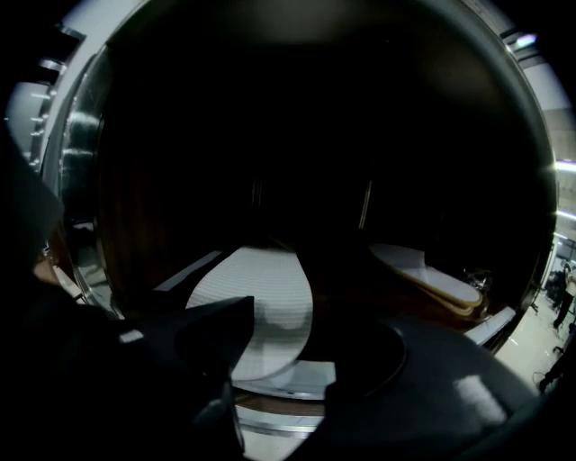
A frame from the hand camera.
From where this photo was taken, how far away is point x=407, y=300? Looks like 15.5 cm.
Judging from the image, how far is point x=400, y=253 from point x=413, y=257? That's roughly 3.0 cm.
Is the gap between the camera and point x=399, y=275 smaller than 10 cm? no
